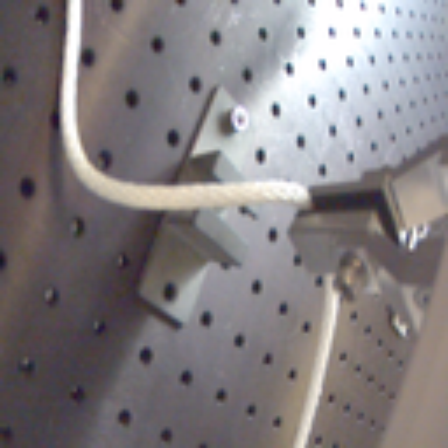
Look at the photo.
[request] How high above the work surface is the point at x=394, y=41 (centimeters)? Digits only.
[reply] 0.0
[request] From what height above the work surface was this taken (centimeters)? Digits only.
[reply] 15.3
